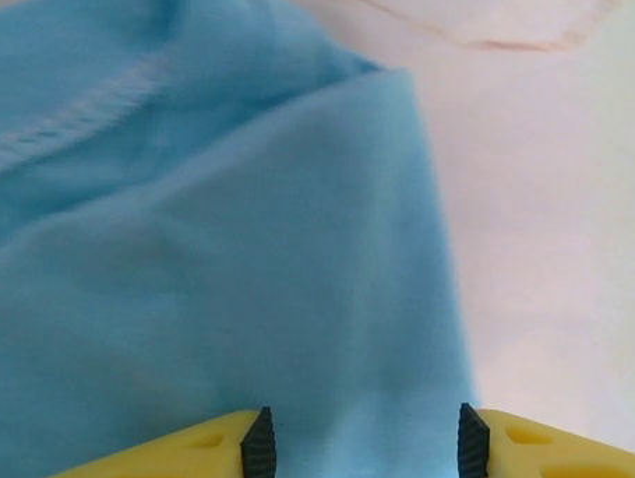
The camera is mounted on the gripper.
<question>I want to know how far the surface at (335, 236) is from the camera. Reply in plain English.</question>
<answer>The surface at (335, 236) appears at a camera distance of 111 millimetres.</answer>
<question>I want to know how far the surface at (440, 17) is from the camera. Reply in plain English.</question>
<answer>The surface at (440, 17) appears at a camera distance of 129 millimetres.</answer>
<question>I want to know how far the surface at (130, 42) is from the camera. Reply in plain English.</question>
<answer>The surface at (130, 42) appears at a camera distance of 100 millimetres.</answer>
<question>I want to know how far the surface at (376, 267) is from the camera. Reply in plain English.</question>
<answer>The surface at (376, 267) appears at a camera distance of 115 millimetres.</answer>
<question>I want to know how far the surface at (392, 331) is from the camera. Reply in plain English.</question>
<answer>The surface at (392, 331) appears at a camera distance of 117 millimetres.</answer>
